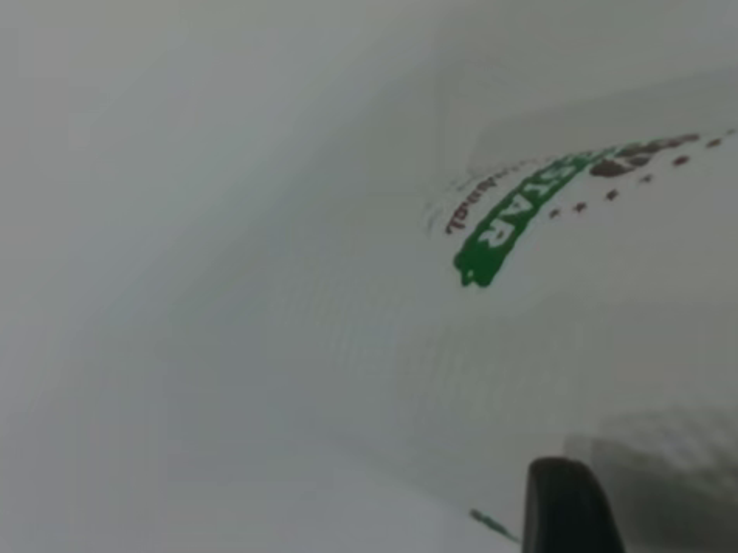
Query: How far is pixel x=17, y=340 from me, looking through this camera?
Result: 36.5 cm.
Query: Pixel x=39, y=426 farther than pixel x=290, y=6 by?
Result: 10.0 cm.
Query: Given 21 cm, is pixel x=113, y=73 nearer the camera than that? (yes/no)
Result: No.
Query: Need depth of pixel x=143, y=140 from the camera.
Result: 30.7 cm.
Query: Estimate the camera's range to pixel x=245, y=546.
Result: 30.1 cm.
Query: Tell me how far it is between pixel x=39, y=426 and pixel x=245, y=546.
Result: 11.0 cm.
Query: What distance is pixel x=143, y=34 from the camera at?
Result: 30.2 cm.
